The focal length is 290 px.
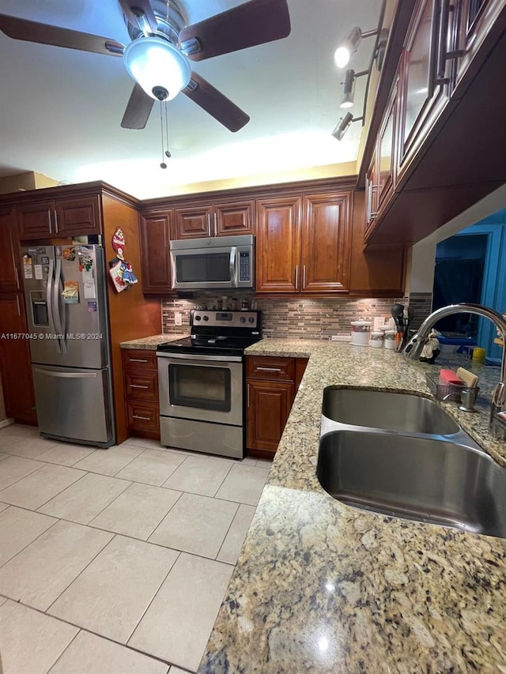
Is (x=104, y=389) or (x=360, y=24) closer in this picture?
(x=360, y=24)

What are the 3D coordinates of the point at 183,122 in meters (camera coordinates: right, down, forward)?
(-0.48, -1.49, 1.99)

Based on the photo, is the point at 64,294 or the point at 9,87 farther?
the point at 64,294

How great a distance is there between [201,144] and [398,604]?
2739 millimetres

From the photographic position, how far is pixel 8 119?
6.57 ft

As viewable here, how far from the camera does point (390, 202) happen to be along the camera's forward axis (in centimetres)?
124

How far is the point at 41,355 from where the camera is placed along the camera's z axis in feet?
8.59

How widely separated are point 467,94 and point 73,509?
8.45 ft

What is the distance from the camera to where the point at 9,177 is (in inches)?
113

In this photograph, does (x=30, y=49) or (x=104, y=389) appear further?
(x=104, y=389)

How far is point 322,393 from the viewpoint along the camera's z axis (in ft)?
3.94

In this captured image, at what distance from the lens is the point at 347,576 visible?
1.36ft

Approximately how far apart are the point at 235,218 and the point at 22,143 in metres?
1.78

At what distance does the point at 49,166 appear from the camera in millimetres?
2697

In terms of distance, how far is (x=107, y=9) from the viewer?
128 cm

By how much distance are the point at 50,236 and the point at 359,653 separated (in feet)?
10.3

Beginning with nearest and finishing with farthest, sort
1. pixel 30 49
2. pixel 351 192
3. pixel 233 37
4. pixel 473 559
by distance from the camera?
pixel 473 559 → pixel 233 37 → pixel 30 49 → pixel 351 192

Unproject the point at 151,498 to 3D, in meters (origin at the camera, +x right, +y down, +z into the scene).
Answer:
(-0.68, 1.08, 1.93)

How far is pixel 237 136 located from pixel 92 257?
1.48 metres

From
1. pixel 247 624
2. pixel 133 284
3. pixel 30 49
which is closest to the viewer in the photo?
pixel 247 624

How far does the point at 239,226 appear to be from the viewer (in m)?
2.56

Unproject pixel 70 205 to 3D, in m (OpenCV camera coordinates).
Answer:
(-1.52, -1.10, 2.41)

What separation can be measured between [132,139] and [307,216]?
1490 millimetres
